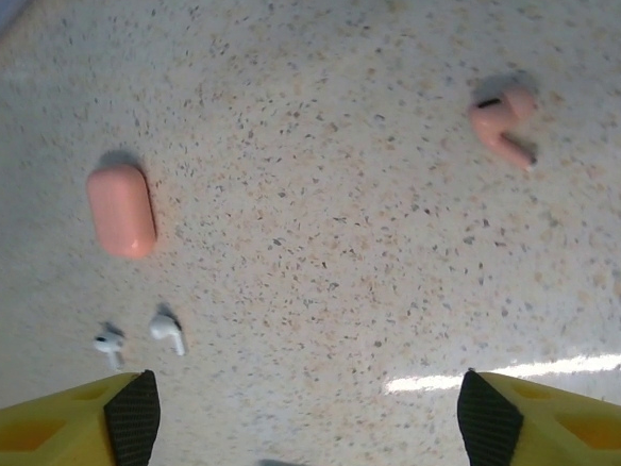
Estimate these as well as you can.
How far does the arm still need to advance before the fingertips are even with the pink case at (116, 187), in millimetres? roughly 169 millimetres
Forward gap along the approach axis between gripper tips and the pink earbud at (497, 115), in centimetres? roughly 8.5 centimetres
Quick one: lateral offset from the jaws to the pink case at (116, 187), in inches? left by 4.5 inches
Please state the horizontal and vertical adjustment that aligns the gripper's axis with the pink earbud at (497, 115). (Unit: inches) right by 2.7 inches / up by 1.8 inches
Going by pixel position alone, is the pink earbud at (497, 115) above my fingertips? yes
